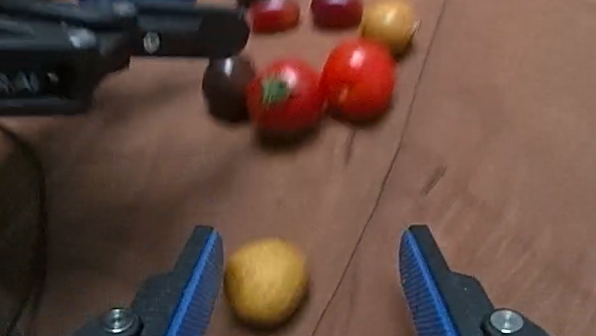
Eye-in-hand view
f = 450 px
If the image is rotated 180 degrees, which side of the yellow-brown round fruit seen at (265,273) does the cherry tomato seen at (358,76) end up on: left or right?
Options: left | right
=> left
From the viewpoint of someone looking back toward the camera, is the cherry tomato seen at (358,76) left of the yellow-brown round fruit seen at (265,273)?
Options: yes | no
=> yes
